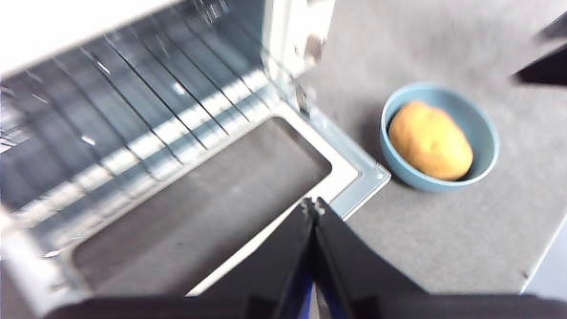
**Depth of the blue bowl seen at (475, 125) from the viewer (cm)? Spell it out.**
Forty-seven centimetres

**am i left of the blue bowl
Reply YES or NO.**
YES

**How far in front of the tool tip does the oval tan-orange potato sit along the approach axis, ignoring sideways offset (cm)? Spell it out.**
Thirty centimetres

